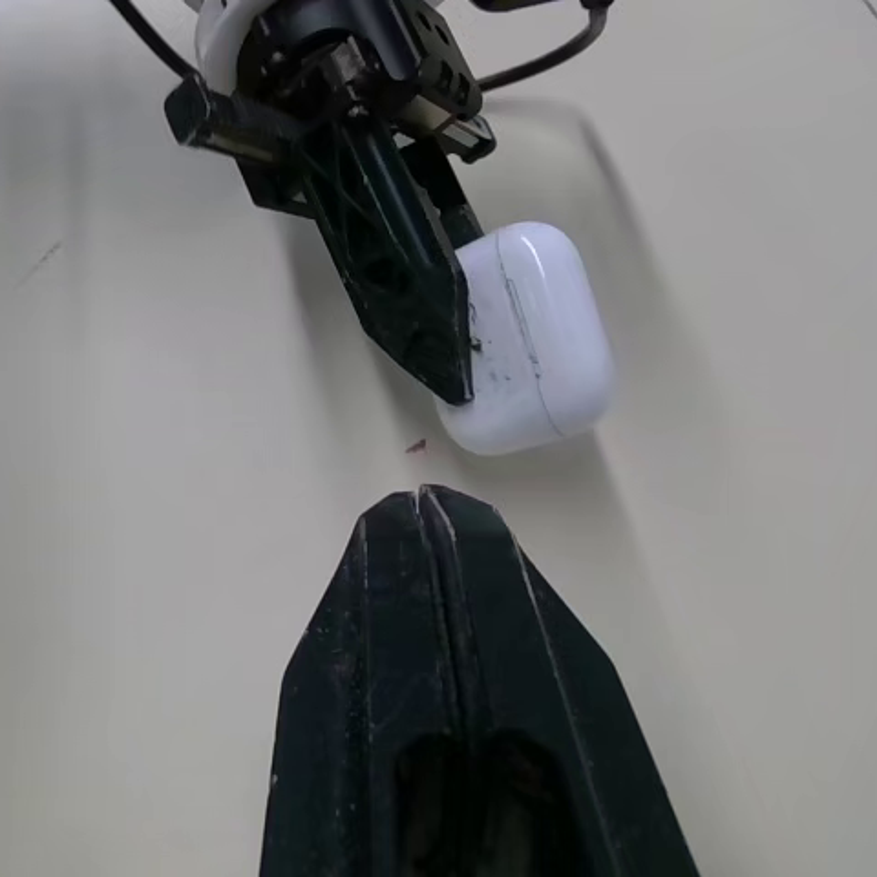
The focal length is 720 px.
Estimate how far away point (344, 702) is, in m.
0.062
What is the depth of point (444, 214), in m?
0.200
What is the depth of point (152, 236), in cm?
26.4
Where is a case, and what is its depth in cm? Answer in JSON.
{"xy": [536, 357], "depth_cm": 16.5}
